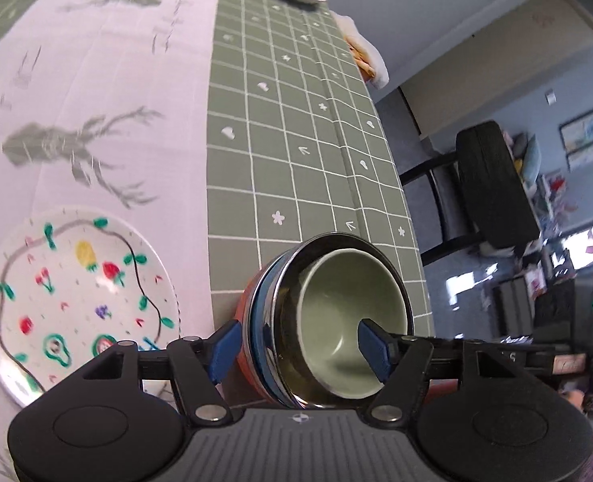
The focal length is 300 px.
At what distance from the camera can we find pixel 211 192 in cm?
26.5

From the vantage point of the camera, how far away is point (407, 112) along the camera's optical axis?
96.66 inches

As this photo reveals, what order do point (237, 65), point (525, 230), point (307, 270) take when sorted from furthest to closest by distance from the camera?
point (525, 230) → point (237, 65) → point (307, 270)

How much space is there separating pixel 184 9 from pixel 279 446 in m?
0.509

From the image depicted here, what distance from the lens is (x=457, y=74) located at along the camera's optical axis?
2022mm

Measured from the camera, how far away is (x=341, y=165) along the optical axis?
0.387 m

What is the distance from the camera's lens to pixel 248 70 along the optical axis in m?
0.352

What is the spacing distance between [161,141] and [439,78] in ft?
9.066

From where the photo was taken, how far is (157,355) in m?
0.088

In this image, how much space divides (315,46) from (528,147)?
2710 millimetres

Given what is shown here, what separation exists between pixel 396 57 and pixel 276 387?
1.629 meters

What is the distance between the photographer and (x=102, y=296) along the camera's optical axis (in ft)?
0.547

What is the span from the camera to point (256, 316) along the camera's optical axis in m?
0.161

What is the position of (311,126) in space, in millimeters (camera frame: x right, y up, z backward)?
(19, 154, -381)

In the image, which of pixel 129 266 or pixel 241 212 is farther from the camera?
pixel 241 212

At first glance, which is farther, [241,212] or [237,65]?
[237,65]

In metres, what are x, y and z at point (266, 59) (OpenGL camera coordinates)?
(-0.045, 0.269, -0.382)

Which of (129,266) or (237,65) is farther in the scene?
(237,65)

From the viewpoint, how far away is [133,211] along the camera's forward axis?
0.712ft

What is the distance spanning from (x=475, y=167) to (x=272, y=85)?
0.746 m

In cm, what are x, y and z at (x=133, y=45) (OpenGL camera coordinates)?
(-19.3, 23.5, -26.0)

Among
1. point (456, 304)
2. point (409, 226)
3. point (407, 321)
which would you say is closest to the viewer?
point (407, 321)

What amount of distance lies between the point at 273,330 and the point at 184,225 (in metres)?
0.135
